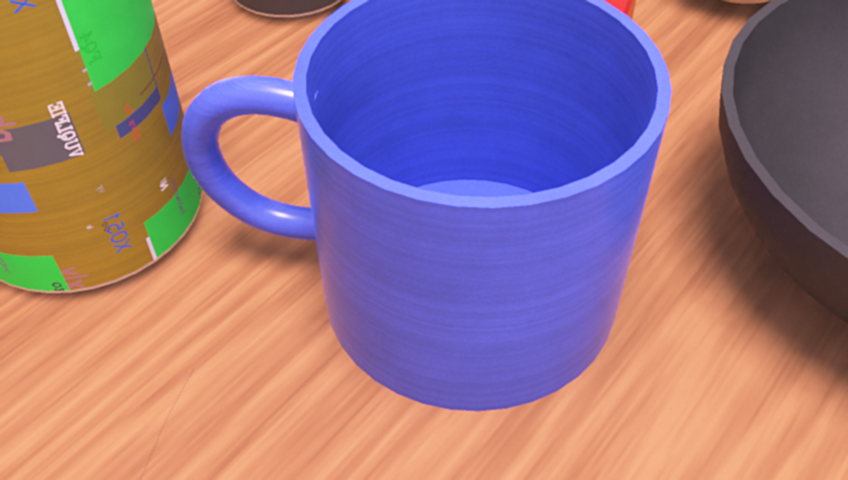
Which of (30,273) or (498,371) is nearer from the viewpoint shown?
(498,371)

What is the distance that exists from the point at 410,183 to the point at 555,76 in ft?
0.20

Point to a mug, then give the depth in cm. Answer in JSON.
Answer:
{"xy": [460, 130], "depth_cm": 27.1}

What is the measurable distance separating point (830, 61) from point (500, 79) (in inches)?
4.68

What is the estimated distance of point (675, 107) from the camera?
1.038ft

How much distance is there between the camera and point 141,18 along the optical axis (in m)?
0.23

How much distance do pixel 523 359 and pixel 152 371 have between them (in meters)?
0.10

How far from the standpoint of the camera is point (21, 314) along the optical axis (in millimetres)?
257

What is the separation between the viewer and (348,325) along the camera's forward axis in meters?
0.23

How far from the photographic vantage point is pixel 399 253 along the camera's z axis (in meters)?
0.19

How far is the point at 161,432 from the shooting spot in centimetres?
23.0

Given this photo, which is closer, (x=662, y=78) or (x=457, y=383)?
(x=662, y=78)

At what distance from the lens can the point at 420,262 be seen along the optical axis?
0.625ft

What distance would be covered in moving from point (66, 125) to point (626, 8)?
20.4cm

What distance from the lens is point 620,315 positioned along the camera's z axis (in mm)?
254

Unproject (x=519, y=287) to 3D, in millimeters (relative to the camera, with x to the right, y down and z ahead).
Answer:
(21, 11, 194)

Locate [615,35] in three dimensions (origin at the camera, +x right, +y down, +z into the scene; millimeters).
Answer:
(49, -52, 220)

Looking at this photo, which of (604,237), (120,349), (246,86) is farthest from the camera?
(120,349)
